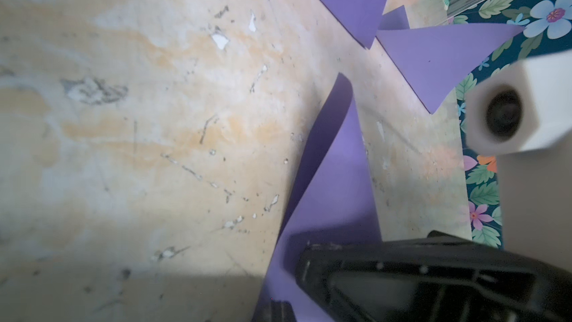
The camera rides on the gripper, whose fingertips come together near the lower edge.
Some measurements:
The horizontal offset in the image from the tool tip to the purple paper @ x=331, y=212 is 2.6 cm right.
Along where the gripper points, the separation between its tips and the purple paper @ x=331, y=212 is 3.3 cm.
The gripper is lined up with the purple triangle @ x=355, y=1 once it moves 5.4 cm right and 12.5 cm up.
